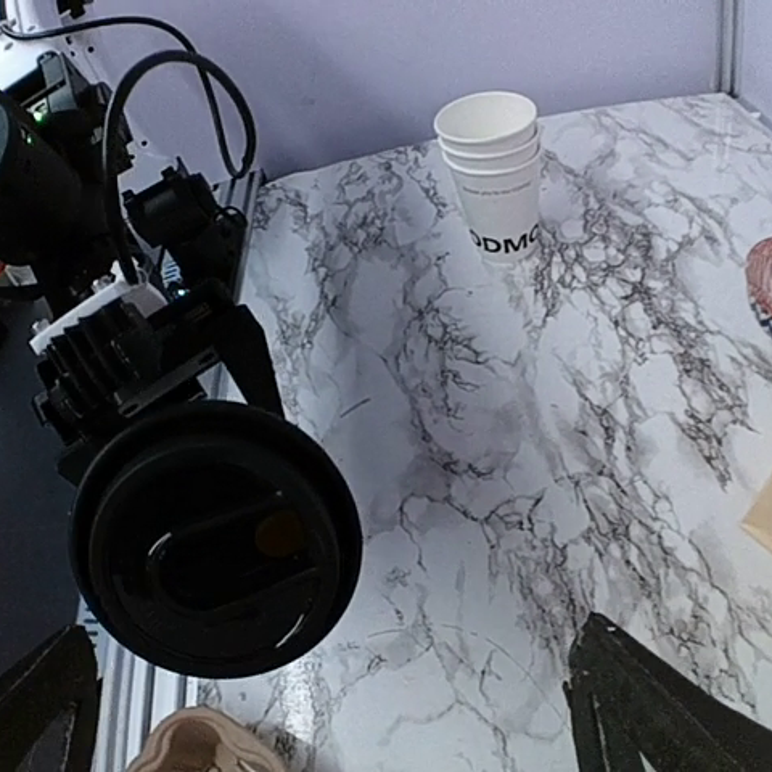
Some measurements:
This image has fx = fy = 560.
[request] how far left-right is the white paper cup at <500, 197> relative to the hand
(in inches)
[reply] Right 5.7 in
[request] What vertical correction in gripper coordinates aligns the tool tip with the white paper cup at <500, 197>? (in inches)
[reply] Up 1.5 in
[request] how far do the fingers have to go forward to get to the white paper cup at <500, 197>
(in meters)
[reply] ~0.395 m
